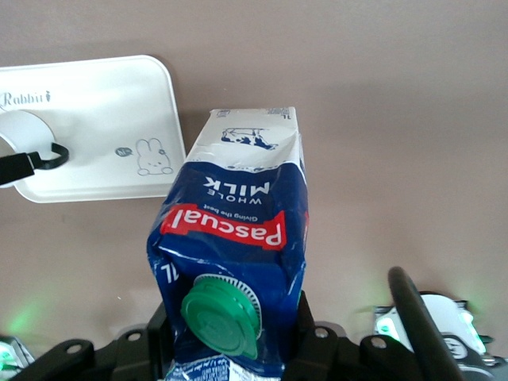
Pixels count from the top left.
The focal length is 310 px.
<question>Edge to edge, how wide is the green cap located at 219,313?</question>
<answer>Maybe 3.1 cm.</answer>
